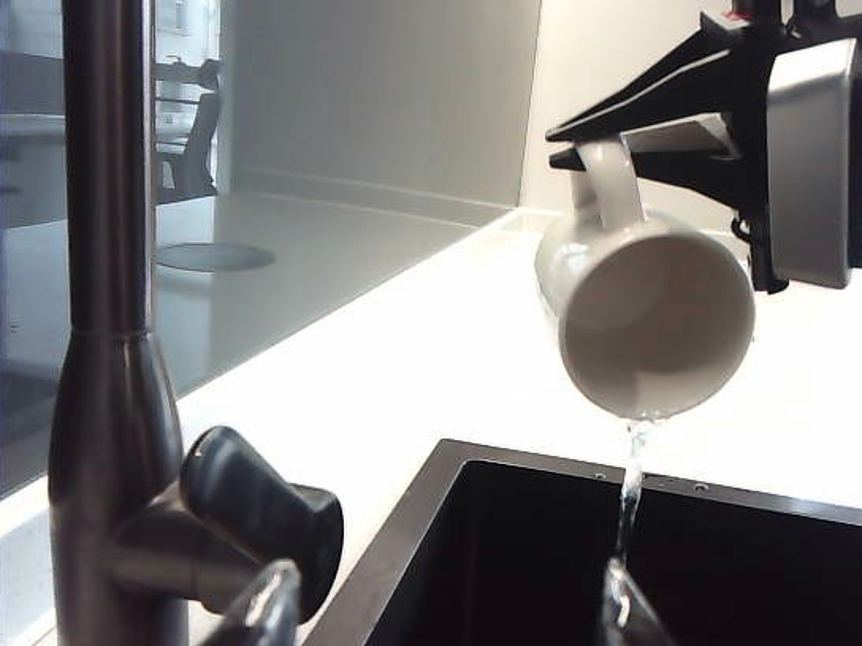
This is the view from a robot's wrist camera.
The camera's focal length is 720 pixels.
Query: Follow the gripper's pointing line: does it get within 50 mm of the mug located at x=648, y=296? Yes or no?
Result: No.
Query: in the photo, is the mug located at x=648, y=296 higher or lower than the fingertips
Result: Higher.
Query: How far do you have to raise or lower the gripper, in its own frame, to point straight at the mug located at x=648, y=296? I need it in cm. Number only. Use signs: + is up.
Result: -8.4
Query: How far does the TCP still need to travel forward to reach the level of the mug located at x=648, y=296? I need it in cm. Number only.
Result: 24.0
